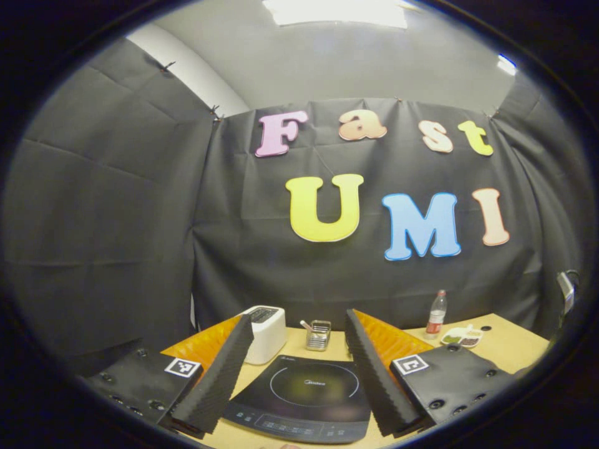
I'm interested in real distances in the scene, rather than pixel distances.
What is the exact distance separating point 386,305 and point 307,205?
0.609 m

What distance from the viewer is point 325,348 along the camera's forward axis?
1.936 ft

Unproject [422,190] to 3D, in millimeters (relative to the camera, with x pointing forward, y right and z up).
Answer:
(784, 570, 180)

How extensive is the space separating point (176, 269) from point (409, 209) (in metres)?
1.108

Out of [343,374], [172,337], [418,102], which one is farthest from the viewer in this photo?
[418,102]

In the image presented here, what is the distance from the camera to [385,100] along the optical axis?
0.942 meters

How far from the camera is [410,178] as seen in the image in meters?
0.810

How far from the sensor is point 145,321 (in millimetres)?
546

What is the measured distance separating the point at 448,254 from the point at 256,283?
0.891 metres

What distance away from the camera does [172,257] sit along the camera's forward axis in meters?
0.785

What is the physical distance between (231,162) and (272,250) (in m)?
0.630

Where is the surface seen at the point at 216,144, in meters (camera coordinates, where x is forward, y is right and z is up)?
(1.116, -0.529, 0.592)

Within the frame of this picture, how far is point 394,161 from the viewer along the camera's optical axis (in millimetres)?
845

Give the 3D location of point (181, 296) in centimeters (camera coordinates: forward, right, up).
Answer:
(77.9, -56.7, -39.3)

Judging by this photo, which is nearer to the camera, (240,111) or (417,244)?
(417,244)

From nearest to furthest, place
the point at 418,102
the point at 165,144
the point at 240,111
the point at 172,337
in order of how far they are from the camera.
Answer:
the point at 172,337 < the point at 165,144 < the point at 418,102 < the point at 240,111

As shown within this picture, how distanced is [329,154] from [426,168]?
49.8cm

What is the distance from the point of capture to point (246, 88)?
202.6cm

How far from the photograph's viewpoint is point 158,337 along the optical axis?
1.900ft

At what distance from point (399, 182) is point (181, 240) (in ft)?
3.575

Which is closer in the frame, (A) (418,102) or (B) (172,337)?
(B) (172,337)

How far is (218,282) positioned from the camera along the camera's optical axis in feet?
3.015

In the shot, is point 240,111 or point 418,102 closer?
point 418,102
